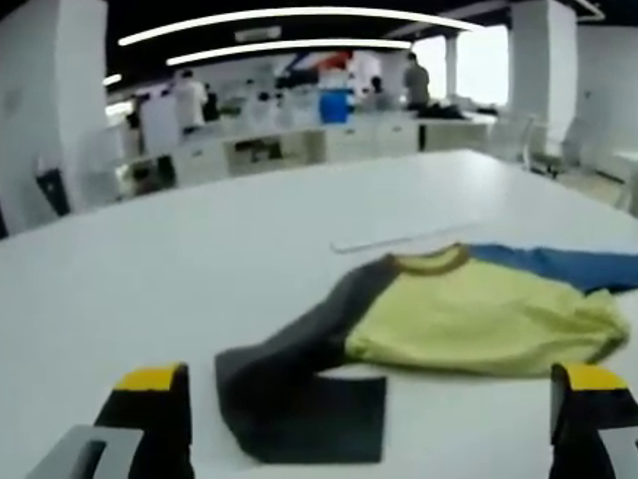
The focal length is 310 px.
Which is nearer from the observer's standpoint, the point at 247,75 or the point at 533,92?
the point at 533,92

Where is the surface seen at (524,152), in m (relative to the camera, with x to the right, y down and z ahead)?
(1.777, -0.776, 2.205)

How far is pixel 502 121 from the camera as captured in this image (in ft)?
7.09

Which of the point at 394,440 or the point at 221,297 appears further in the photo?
the point at 221,297

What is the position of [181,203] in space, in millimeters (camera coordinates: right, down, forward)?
(-396, -99, 824)

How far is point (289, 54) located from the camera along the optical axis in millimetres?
5627

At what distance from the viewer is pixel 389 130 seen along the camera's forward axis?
239.3cm

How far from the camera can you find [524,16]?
2964mm

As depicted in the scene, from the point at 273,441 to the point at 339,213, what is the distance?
0.49 meters

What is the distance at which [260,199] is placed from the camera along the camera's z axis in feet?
2.55

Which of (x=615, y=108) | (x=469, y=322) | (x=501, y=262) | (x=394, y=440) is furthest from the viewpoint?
(x=615, y=108)

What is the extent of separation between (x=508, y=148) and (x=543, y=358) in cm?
261.9

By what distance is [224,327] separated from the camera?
0.36 m

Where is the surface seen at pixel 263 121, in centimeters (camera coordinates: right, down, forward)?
(-44.6, -89.1, 224.0)

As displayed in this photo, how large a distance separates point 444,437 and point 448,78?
269.62 inches

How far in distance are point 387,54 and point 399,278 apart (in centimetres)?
672.6

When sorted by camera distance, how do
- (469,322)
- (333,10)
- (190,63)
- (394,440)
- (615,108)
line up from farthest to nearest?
(190,63), (333,10), (615,108), (469,322), (394,440)

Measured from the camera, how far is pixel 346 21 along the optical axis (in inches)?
208.44

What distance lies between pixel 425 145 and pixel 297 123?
202.6 centimetres

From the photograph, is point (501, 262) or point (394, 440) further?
point (501, 262)

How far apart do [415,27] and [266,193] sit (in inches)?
261.18

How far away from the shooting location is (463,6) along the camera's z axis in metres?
3.84

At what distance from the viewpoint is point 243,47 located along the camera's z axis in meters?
5.54
